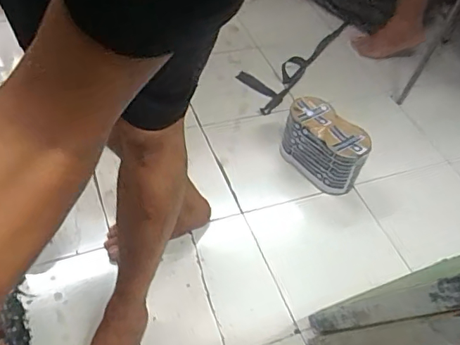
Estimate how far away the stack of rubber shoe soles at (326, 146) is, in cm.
118.2
